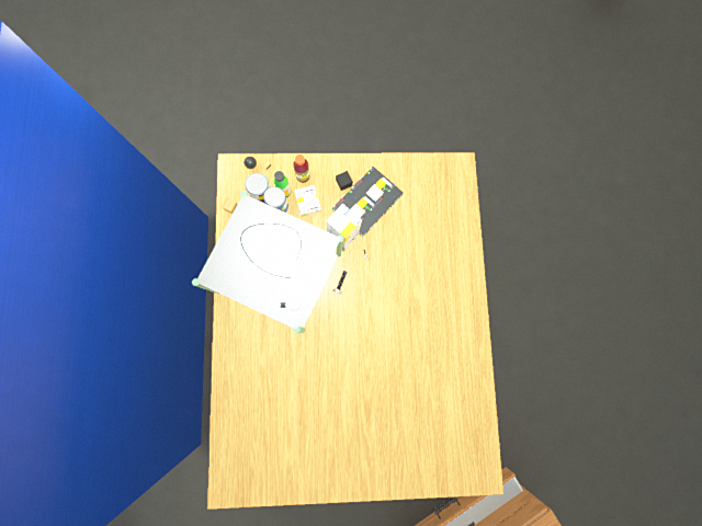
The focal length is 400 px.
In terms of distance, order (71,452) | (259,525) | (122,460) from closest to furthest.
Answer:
1. (71,452)
2. (122,460)
3. (259,525)

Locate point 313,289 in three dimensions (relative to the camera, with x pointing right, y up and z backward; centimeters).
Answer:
(-10.2, -7.2, -108.6)

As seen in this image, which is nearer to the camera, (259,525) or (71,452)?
(71,452)

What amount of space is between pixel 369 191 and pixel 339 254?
24.3cm

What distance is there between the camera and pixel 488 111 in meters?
2.320

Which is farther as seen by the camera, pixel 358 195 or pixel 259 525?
pixel 259 525

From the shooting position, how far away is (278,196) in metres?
1.234

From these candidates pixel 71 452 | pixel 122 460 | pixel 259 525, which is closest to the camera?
pixel 71 452

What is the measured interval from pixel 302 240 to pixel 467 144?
154.1 cm

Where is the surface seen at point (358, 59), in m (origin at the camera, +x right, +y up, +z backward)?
(0.041, 1.179, -2.337)

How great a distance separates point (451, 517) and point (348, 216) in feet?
4.515

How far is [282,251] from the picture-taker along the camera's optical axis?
1100 millimetres

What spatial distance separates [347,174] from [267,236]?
1.274 feet

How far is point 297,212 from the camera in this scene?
4.443 ft

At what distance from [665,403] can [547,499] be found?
0.793 m

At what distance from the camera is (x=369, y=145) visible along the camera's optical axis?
7.377ft

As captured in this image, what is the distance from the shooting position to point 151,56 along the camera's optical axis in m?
2.278

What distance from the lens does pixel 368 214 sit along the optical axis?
4.396ft

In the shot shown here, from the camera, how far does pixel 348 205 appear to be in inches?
52.82

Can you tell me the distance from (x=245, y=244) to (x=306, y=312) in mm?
320

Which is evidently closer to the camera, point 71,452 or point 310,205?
point 71,452

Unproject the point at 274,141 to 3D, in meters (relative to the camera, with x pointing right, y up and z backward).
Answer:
(-0.421, 0.669, -2.225)

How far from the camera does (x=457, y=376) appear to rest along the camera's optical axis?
4.221 feet
